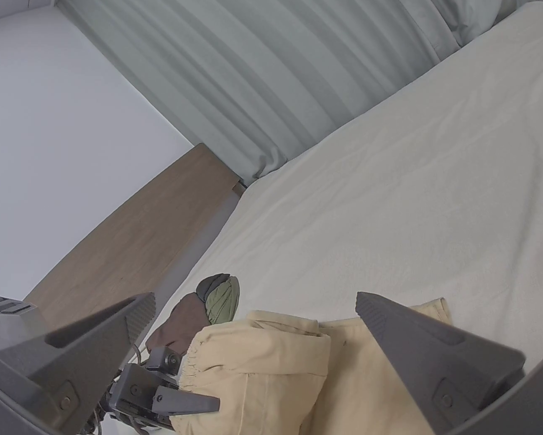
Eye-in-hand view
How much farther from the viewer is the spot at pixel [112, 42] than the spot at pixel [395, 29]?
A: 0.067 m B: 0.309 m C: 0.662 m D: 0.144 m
B

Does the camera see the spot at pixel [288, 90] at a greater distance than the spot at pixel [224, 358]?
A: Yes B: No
A

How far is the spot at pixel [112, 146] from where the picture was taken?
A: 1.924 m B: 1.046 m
B

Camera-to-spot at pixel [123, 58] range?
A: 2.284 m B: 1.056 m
B

